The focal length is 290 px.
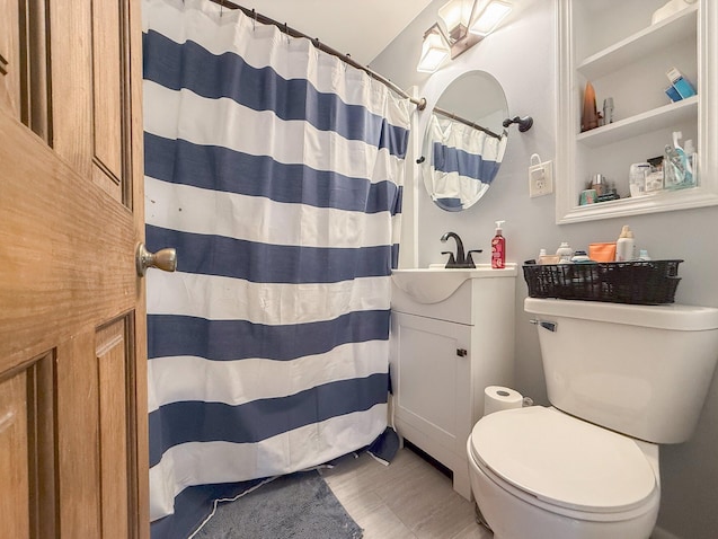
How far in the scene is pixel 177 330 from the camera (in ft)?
3.44

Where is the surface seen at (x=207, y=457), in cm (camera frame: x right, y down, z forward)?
(-58, 72, 112)

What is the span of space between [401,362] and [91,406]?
1.29m

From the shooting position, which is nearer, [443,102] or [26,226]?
[26,226]

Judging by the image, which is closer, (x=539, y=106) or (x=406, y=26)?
(x=539, y=106)

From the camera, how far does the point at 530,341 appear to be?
1.22 m

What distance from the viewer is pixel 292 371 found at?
1.26 metres

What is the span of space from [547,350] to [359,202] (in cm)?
100

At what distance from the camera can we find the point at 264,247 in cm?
119

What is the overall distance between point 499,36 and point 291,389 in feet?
6.07

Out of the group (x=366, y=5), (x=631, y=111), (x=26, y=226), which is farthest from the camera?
(x=366, y=5)

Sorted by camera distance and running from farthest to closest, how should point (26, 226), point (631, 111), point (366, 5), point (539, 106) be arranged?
point (366, 5) > point (539, 106) > point (631, 111) > point (26, 226)

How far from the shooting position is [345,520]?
42.1 inches

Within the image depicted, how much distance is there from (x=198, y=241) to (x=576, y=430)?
135 centimetres

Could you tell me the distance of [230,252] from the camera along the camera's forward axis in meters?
1.13

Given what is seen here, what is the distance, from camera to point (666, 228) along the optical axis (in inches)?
36.0

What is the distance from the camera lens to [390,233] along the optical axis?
1.55m

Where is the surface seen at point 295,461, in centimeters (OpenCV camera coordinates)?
(-27, 83, 126)

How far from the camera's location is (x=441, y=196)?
5.30 ft

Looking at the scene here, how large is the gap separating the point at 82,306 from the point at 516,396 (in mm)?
1221

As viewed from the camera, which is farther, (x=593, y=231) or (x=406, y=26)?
(x=406, y=26)

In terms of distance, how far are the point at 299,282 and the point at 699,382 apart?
1.30 metres

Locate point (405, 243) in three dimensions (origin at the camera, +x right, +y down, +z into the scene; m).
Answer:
(0.29, -0.16, 1.81)
